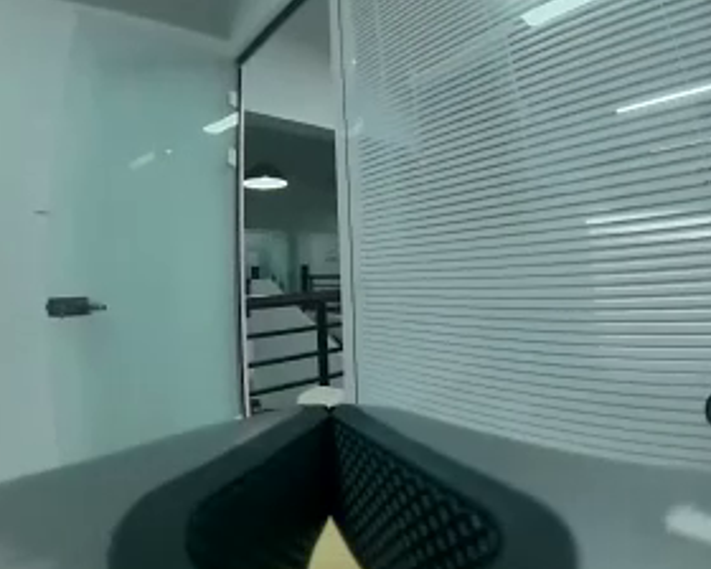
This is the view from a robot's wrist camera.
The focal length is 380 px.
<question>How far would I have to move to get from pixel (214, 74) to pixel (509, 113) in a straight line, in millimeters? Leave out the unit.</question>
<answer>1599</answer>
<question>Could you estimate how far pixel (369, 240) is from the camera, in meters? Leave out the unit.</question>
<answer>1.14</answer>
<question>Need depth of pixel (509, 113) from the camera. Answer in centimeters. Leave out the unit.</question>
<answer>79</answer>
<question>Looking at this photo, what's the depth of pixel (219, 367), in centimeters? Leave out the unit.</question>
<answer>185</answer>
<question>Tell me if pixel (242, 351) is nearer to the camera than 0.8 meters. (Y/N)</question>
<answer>N</answer>
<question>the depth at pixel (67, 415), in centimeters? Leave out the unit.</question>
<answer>137</answer>
